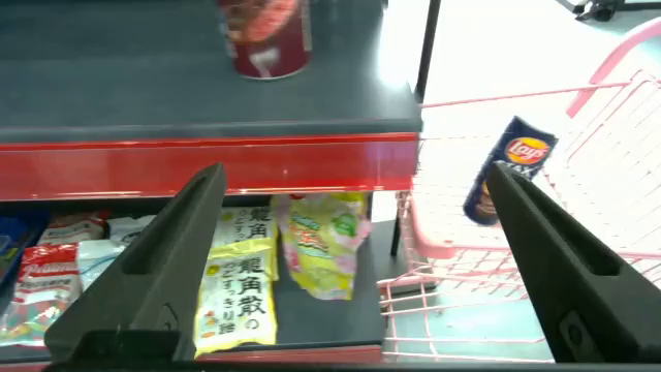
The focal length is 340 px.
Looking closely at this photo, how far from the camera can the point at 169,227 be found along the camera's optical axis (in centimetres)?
8.9

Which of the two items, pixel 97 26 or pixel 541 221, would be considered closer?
pixel 541 221

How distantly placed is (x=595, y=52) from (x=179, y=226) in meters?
2.528

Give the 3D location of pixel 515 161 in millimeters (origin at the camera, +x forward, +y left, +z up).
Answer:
(420, -233, 27)

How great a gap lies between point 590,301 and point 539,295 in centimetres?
1.9

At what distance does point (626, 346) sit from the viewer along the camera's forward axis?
62mm

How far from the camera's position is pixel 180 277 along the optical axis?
0.273 ft

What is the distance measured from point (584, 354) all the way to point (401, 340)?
826 mm

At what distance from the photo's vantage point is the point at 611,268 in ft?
0.251

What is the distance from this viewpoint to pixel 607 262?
0.077 metres

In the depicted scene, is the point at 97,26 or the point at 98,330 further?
the point at 97,26

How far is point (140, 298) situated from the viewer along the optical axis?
0.223 feet

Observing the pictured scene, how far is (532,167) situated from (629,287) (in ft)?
1.269

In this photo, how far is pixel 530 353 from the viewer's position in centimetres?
82.7

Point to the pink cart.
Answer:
(438, 250)

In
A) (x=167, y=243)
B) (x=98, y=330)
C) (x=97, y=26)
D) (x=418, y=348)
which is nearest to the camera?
(x=98, y=330)

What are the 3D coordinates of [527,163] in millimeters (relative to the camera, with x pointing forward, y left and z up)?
(415, -244, 24)

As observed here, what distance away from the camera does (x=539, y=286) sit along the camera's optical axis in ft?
0.291
